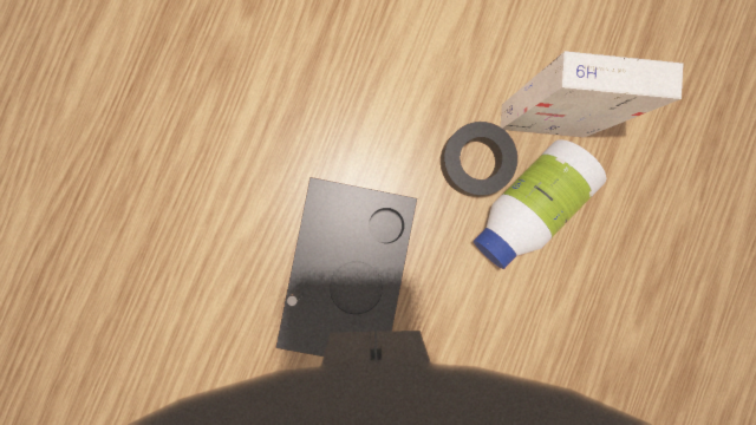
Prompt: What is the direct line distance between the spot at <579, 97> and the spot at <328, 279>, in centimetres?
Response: 19.8

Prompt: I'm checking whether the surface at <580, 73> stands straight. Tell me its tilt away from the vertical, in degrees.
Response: 90

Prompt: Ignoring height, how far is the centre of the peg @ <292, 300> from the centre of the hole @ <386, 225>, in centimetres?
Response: 7.9

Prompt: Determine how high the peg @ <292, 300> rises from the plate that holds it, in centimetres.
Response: 3.1

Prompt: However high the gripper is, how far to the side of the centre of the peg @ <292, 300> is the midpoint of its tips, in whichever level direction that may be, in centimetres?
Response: 4.8

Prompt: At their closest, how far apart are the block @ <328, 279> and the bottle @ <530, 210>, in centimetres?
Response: 4.7

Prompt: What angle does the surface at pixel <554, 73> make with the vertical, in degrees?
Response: 0

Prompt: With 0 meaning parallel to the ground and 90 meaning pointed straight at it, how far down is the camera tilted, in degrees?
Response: 87

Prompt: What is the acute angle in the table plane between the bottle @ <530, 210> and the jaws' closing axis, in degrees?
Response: 44

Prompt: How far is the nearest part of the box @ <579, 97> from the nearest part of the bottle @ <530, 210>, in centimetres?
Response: 1.0

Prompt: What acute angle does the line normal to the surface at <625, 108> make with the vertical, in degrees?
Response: 90

